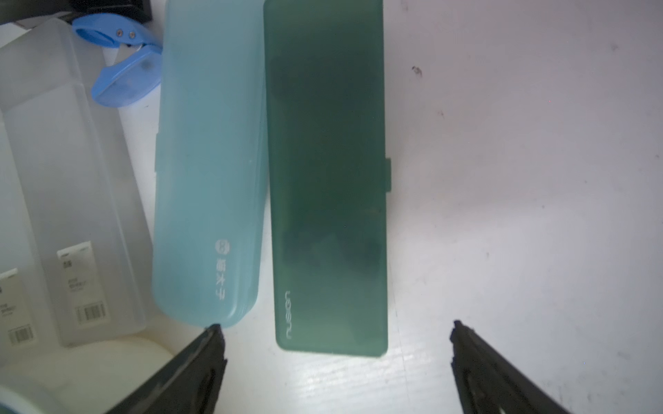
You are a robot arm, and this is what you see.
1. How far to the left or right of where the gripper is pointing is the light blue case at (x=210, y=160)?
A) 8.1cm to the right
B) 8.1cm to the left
B)
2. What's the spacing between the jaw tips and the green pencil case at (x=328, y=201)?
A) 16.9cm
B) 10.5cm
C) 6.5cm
C)
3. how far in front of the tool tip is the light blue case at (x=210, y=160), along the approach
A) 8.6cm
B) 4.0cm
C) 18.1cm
A)
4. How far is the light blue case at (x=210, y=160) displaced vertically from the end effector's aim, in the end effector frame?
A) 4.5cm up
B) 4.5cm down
A)
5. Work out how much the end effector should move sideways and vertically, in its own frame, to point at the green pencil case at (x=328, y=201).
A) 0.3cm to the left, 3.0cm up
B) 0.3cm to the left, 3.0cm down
A)
